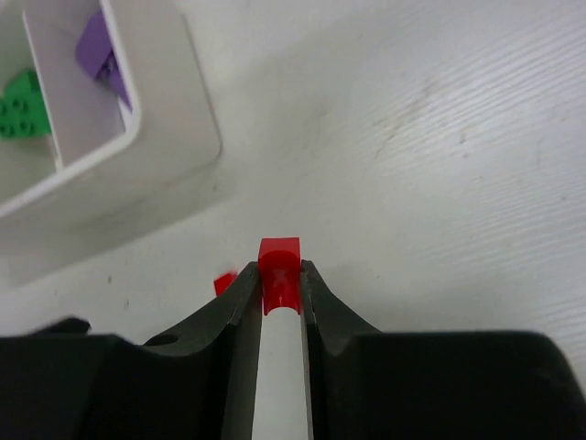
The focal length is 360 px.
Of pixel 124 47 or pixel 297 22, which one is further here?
pixel 297 22

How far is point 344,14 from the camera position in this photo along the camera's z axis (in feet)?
0.745

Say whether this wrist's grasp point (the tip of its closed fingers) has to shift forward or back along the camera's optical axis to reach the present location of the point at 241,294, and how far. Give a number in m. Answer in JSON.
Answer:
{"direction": "back", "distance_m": 0.043}

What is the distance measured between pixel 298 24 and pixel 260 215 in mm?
130

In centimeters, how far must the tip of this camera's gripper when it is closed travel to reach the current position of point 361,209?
9.4

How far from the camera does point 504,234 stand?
0.198 metres

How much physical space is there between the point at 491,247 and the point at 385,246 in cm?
5.8

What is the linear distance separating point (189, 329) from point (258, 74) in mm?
210

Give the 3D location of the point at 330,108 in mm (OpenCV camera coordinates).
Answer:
(23, -73, 232)

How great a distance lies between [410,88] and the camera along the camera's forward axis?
0.214m

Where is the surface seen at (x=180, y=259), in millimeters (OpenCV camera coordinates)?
(-87, 29, 277)

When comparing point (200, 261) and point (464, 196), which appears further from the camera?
point (200, 261)

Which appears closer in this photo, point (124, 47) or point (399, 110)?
point (124, 47)

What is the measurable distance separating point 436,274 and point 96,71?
0.885 feet

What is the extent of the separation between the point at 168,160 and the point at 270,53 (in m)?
0.101

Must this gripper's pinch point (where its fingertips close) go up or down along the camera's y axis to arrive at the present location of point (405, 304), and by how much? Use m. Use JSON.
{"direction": "down", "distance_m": 0.030}

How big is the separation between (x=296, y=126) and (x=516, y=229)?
0.145m

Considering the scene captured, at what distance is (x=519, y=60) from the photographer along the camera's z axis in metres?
0.194

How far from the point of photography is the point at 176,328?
0.275ft

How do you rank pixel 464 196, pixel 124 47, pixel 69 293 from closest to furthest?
pixel 124 47 < pixel 464 196 < pixel 69 293

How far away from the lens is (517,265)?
196 millimetres

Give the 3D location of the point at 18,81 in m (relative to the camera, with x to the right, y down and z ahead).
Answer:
(-0.220, -0.113, 0.285)

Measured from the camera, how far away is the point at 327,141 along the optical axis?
0.233 metres

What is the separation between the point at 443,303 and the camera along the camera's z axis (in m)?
0.210

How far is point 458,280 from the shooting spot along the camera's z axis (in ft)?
0.678

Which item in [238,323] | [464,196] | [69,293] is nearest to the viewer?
[238,323]

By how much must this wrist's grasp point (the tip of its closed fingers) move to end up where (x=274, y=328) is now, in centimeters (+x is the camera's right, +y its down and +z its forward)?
(-0.9, 5.4, 10.1)
